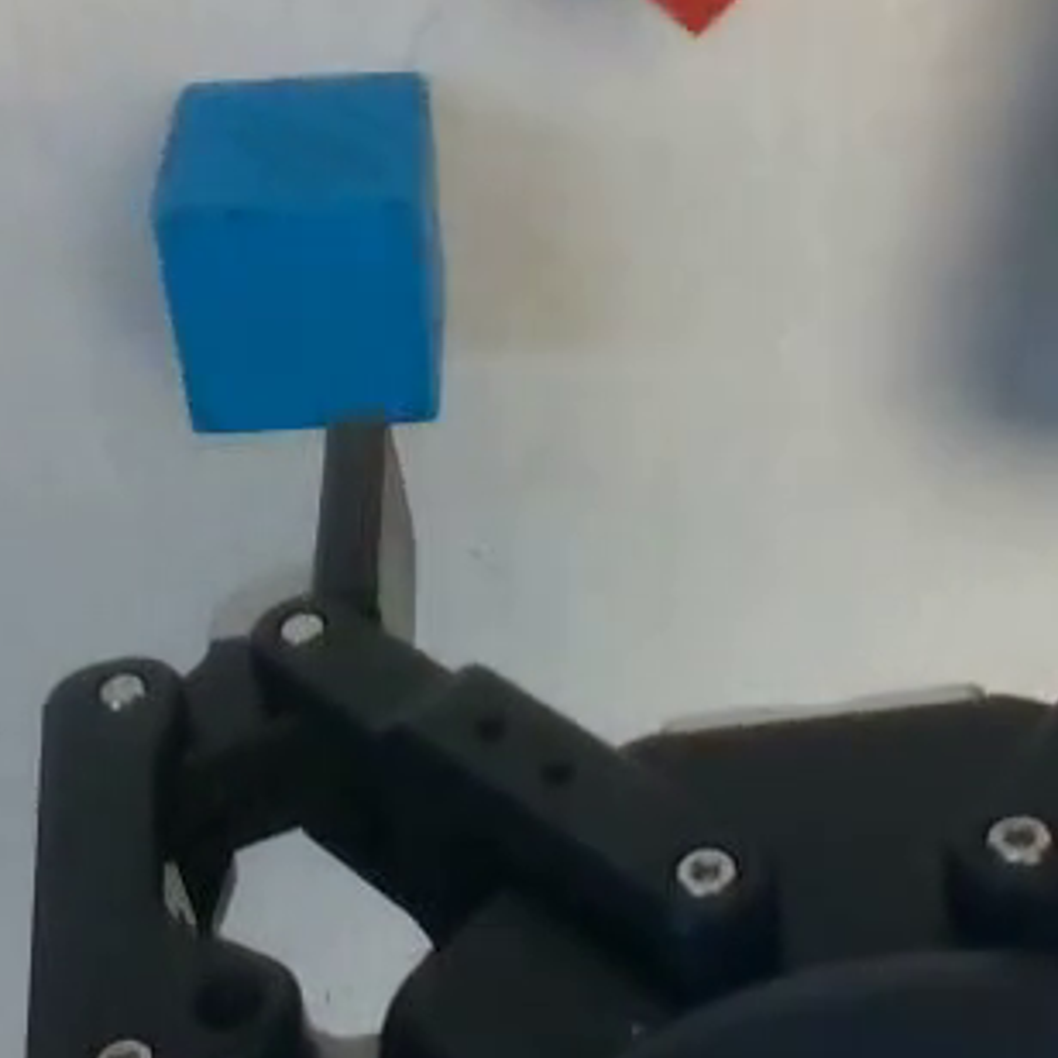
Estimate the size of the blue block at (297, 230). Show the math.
Physical size ≈ 6.6 cm
Opposite edges: (288, 82), (310, 425)
Size in the image = sqrt((310 - 288)^2 + (425 - 82)^2) = 344 px
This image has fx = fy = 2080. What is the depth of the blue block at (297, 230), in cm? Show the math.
Distance = focal length * physical size / size in the image = 2080 * 6.6 / 344 = 39.9 cm
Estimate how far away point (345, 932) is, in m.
0.58
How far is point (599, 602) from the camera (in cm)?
49.9
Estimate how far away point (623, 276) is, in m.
0.44
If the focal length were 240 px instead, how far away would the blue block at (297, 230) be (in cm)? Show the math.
Distance = focal length * physical size / size in the image = 240 * 6.6 / 344 = 4.6 cm
